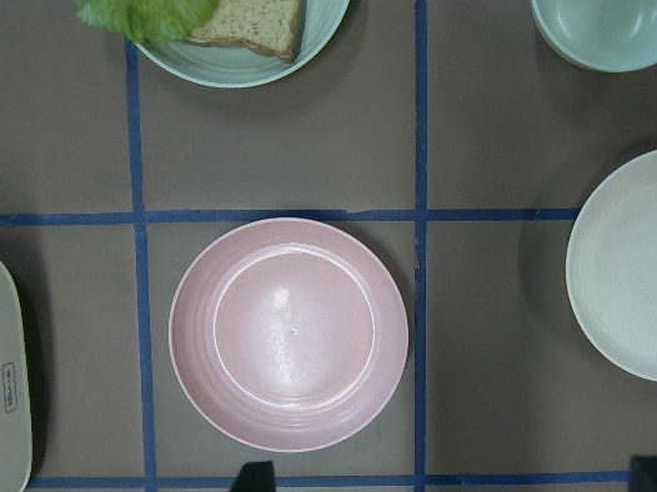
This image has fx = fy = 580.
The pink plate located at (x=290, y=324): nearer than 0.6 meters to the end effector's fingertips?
Yes
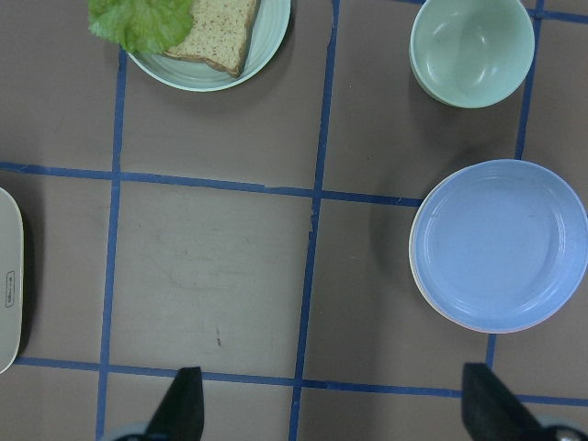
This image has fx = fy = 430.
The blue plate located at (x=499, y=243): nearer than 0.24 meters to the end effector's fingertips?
No
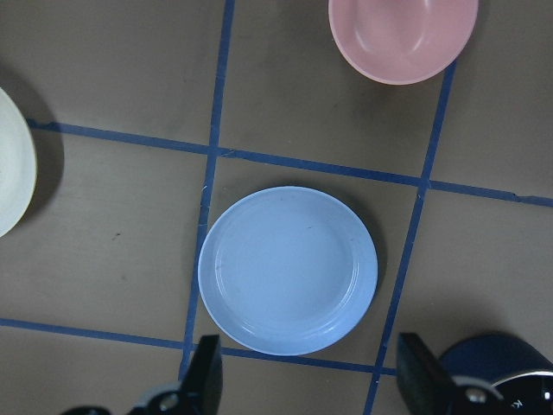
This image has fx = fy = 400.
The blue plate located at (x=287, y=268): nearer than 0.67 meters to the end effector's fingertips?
Yes
